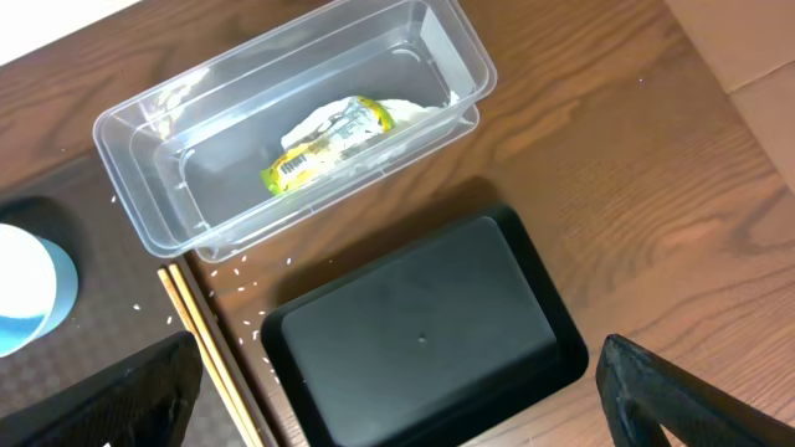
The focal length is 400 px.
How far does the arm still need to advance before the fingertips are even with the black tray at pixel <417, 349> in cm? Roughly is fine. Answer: ~24 centimeters
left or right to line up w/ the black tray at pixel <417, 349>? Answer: right
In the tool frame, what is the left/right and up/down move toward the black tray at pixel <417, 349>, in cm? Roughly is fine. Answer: right 2 centimeters, down 21 centimeters
